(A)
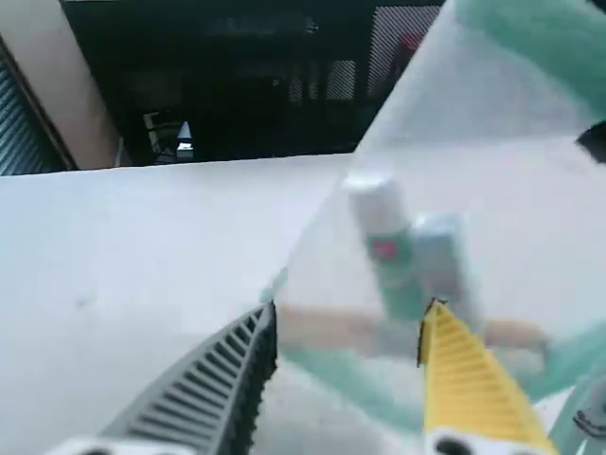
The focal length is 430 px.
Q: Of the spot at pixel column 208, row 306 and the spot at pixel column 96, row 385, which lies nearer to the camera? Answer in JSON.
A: {"result": "spot at pixel column 96, row 385"}
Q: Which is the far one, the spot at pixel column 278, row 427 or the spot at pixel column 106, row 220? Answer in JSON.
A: {"result": "spot at pixel column 106, row 220"}
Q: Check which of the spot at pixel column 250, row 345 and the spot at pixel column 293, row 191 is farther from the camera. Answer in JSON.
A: {"result": "spot at pixel column 293, row 191"}
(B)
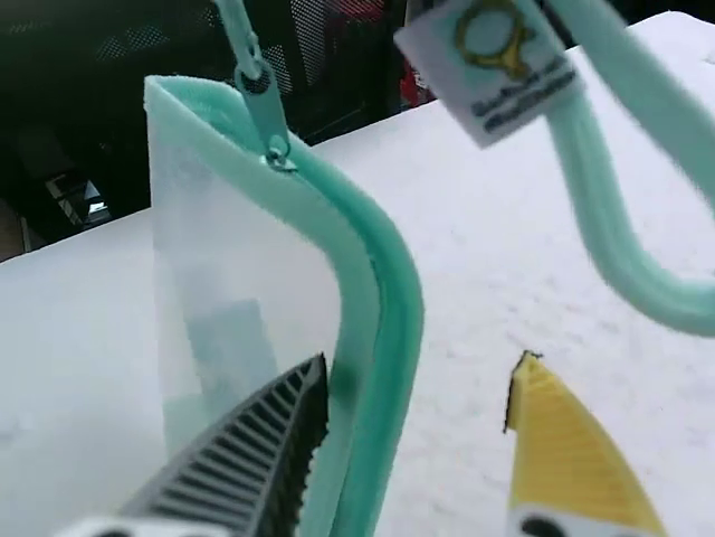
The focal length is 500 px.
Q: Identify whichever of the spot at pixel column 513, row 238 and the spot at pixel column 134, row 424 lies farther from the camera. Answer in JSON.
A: {"result": "spot at pixel column 513, row 238"}
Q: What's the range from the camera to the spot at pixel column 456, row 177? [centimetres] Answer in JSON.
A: {"result_cm": 43.8}
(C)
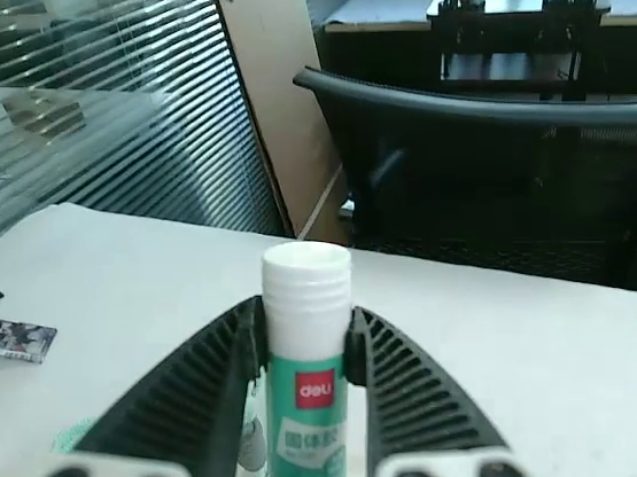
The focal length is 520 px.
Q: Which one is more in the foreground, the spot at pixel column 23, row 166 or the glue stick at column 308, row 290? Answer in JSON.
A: {"result": "glue stick at column 308, row 290"}
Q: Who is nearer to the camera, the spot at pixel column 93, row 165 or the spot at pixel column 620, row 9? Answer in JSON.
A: {"result": "spot at pixel column 93, row 165"}
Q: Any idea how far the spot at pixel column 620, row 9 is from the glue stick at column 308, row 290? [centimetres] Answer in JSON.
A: {"result_cm": 150.4}
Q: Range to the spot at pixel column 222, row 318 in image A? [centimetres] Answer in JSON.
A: {"result_cm": 33.3}
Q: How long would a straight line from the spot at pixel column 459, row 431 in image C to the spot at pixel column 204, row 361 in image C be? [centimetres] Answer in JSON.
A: {"result_cm": 5.1}
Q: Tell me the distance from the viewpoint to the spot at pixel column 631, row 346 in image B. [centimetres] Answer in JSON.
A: {"result_cm": 29.6}
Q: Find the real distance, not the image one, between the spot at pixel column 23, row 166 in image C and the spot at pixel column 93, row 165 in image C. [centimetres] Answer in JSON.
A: {"result_cm": 13.6}
